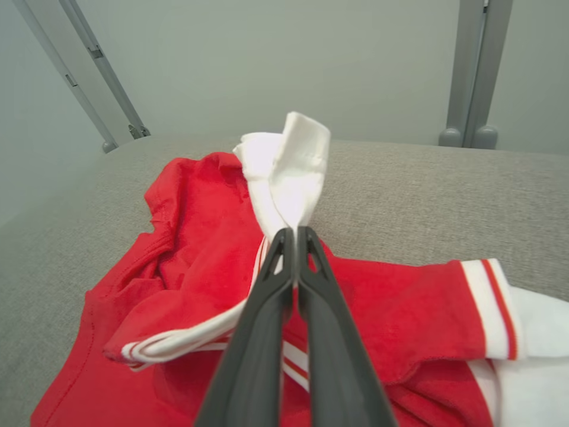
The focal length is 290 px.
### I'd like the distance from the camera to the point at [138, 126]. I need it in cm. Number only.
99.0

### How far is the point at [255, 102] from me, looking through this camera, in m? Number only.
0.748

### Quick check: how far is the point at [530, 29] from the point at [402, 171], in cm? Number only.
37.3

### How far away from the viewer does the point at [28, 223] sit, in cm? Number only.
41.5

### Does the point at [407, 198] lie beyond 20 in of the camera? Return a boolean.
False

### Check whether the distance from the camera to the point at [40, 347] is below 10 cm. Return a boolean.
False

